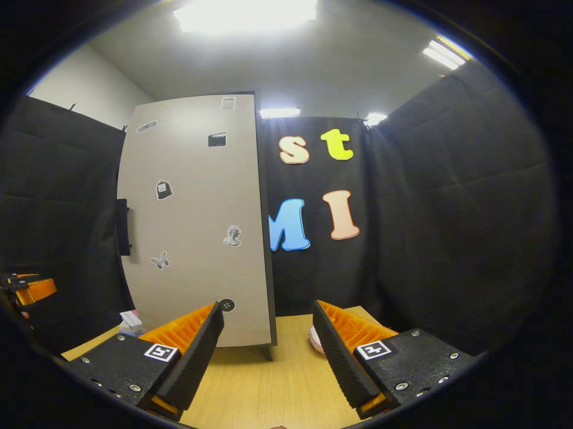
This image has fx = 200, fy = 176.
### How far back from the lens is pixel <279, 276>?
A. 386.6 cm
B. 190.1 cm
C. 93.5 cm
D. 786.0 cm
C.

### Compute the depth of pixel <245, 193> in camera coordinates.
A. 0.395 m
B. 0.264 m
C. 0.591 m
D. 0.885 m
A.

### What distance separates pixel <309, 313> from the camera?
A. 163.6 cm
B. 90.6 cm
B.

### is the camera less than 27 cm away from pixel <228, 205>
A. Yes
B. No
B.

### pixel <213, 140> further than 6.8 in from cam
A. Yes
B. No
A.

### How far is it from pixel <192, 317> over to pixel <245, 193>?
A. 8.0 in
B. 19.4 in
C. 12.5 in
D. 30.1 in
C.

